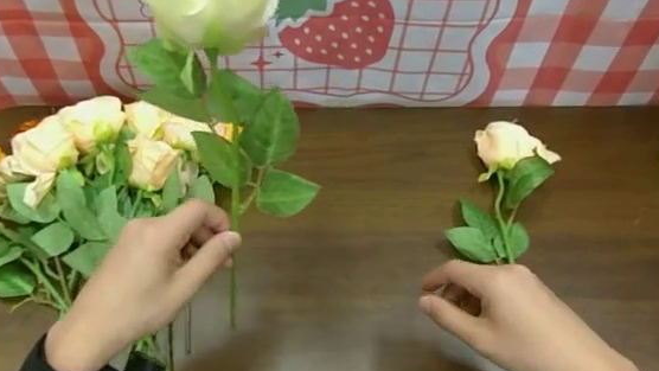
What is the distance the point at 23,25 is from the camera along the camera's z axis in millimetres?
600

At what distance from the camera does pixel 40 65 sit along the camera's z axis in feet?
2.168

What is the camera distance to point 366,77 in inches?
27.54

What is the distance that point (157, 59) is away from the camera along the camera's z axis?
0.326 metres

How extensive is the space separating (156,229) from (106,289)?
0.050 m

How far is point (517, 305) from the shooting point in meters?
0.404

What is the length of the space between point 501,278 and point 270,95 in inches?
8.27

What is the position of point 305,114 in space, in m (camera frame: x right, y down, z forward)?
(-0.034, -0.106, 0.761)

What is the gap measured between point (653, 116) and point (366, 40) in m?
0.392

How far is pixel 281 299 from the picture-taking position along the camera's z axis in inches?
22.63

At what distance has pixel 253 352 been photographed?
1.770 ft

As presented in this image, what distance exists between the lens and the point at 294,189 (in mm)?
359

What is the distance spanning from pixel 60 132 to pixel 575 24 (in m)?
0.560

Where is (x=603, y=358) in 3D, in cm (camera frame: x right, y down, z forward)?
(17.1, 11.9, 39.4)

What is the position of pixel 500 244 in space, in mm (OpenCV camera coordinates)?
(170, 64, 606)

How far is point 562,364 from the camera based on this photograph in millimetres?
389
